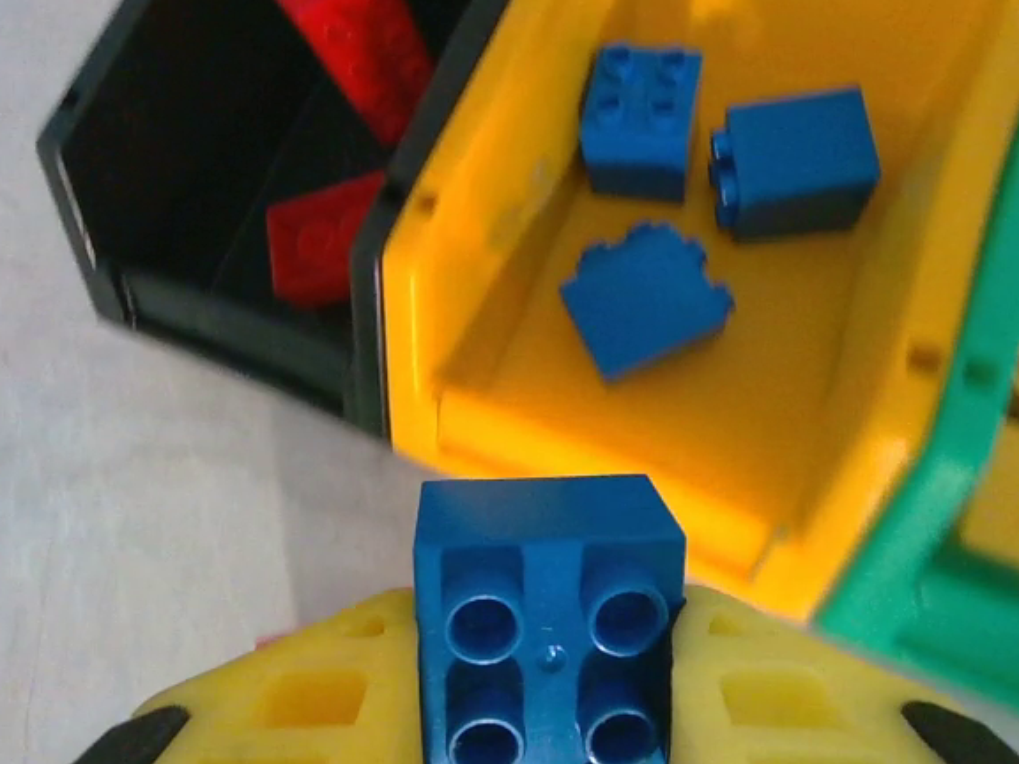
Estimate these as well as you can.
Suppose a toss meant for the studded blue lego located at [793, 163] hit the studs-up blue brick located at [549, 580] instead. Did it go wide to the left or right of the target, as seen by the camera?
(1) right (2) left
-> 2
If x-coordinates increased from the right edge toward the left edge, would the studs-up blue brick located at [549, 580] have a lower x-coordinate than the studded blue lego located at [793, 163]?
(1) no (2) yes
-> 1
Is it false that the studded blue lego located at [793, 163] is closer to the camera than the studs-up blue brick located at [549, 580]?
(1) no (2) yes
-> 2
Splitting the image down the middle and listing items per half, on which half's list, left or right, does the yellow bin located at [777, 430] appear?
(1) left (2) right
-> 2
